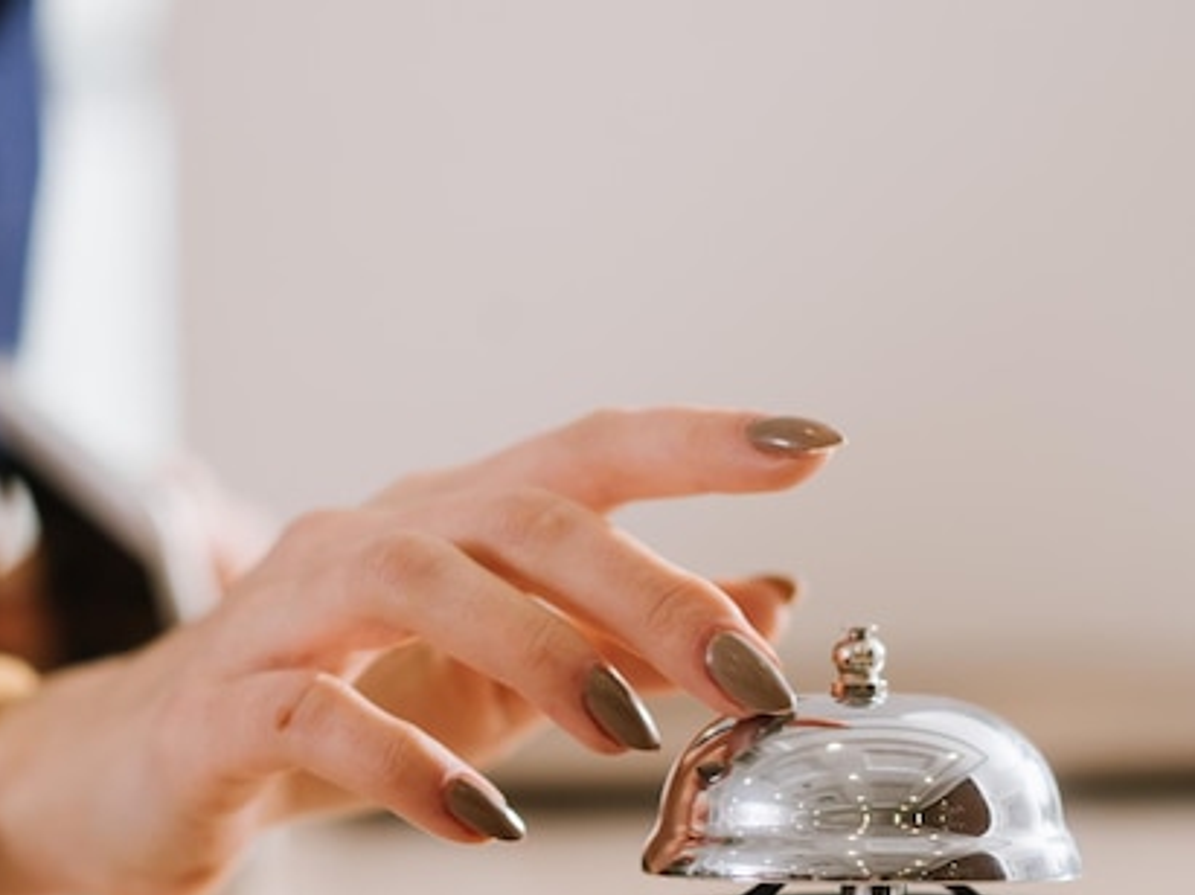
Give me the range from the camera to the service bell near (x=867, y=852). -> I'd estimate 60.3 centimeters.
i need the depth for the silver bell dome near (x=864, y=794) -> It's roughly 61.0 centimeters from the lens.
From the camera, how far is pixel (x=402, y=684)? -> Depth: 78.4 centimeters.
